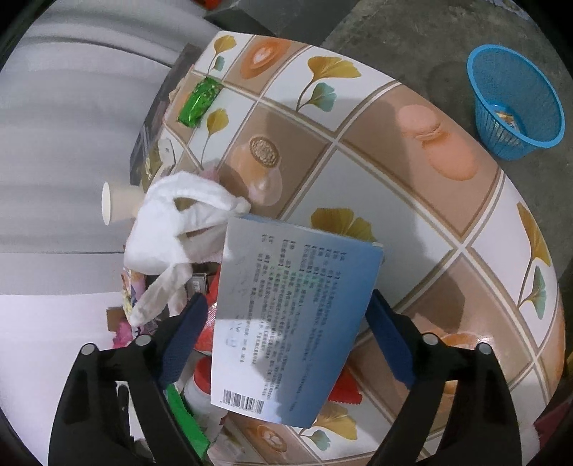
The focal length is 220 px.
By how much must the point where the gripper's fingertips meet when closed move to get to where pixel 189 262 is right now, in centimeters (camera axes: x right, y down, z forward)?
(-7.2, -1.8, 2.5)

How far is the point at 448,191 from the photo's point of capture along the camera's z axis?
0.091m

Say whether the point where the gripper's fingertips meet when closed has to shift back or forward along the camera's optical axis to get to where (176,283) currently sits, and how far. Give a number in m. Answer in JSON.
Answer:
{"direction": "forward", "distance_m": 0.031}

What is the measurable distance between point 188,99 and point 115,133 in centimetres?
82.3

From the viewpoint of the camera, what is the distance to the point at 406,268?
103mm

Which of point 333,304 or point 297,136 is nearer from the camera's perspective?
point 333,304

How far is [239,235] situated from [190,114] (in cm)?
22.1

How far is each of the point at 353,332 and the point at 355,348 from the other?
0.036 metres

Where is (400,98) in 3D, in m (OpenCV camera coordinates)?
(0.079, -0.094, 0.112)

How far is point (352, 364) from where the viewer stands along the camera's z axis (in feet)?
0.390

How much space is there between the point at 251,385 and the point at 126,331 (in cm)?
136.0

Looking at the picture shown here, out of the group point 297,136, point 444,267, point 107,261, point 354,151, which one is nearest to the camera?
point 444,267

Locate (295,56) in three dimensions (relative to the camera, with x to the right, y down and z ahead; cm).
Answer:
(1.1, -16.9, 15.4)

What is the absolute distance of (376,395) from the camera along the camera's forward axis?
106 millimetres

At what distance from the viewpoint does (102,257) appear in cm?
100.5

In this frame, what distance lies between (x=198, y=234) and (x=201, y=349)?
4.12 inches

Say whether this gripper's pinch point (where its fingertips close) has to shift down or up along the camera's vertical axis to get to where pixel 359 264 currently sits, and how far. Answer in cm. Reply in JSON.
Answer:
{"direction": "up", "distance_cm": 2.5}

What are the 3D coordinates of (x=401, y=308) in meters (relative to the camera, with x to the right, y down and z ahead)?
(0.064, 0.039, 0.104)

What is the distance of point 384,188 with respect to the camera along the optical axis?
111mm

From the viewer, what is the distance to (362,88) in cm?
12.2

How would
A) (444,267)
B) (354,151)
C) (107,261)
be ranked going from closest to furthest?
(444,267), (354,151), (107,261)

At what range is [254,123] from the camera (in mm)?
178

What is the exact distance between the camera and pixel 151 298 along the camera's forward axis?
0.142m

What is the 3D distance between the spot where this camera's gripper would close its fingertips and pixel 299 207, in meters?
0.060

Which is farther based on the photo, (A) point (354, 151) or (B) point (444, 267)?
(A) point (354, 151)

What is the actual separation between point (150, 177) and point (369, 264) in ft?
1.053

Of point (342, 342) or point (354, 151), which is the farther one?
point (354, 151)
